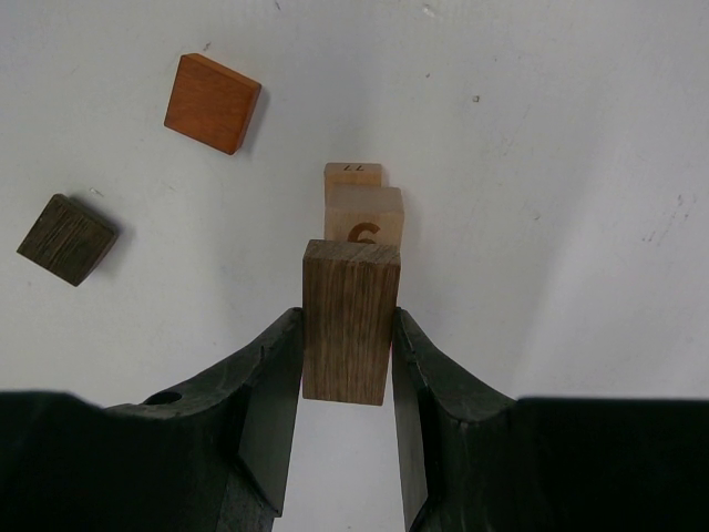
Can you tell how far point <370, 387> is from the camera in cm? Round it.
15 cm
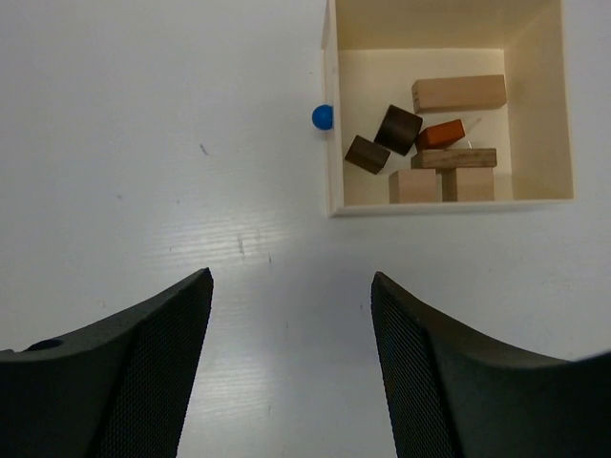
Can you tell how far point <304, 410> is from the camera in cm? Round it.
31 cm
